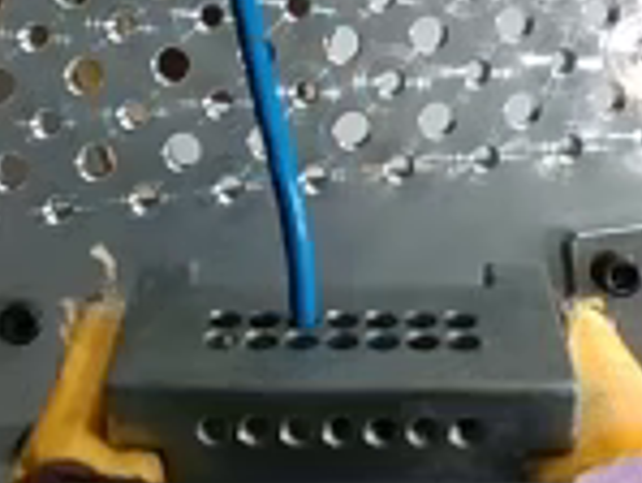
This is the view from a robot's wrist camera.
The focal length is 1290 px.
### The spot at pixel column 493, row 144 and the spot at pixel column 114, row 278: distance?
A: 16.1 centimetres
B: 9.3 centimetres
B: 9.3 centimetres

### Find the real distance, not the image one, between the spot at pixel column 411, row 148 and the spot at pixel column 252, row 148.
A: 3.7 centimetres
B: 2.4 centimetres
A: 3.7 centimetres

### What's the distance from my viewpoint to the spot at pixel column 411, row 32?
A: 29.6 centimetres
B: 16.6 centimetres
A: 29.6 centimetres

